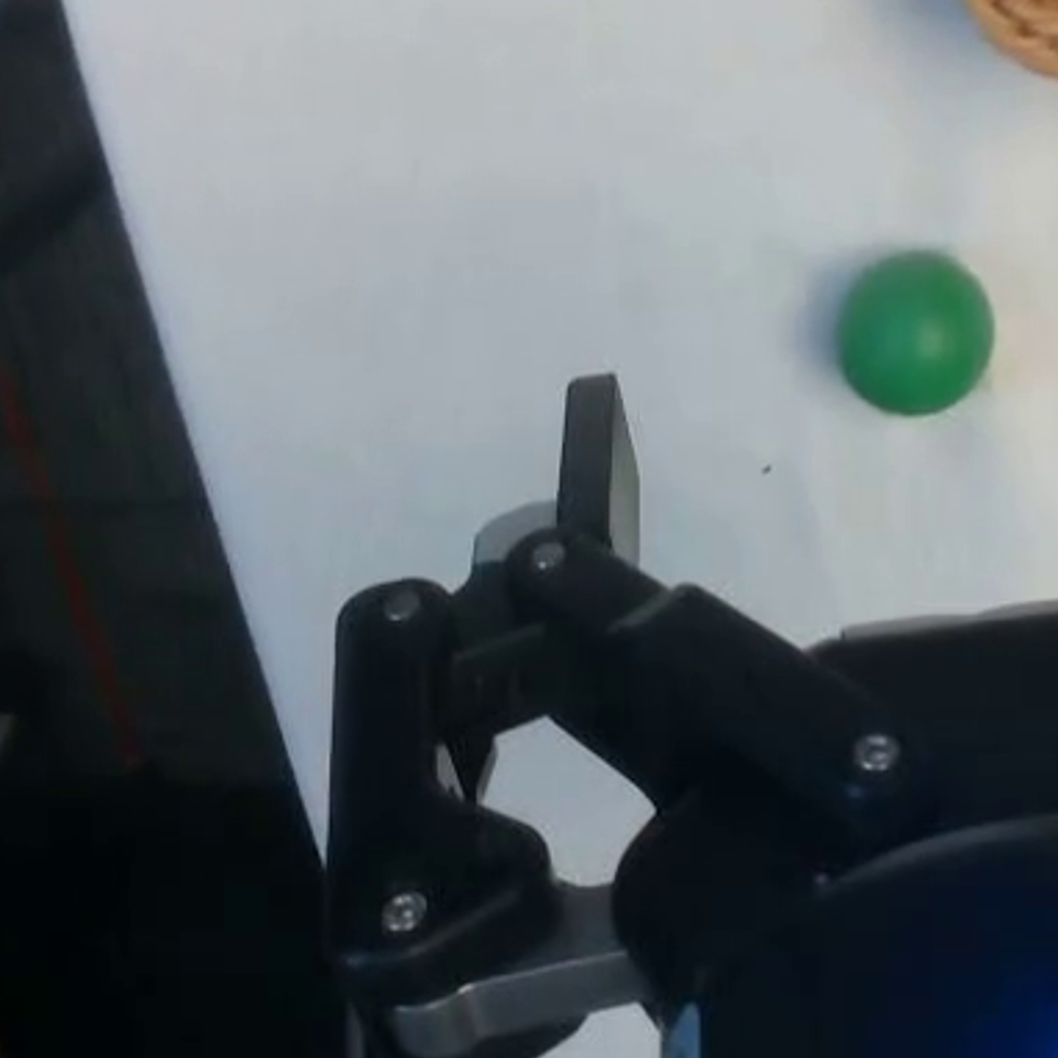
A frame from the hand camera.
### open gripper how much for the ball? Roughly is fine.
4 centimeters.

### Estimate how far from the lens the ball is. Roughly is fine.
44 centimeters.

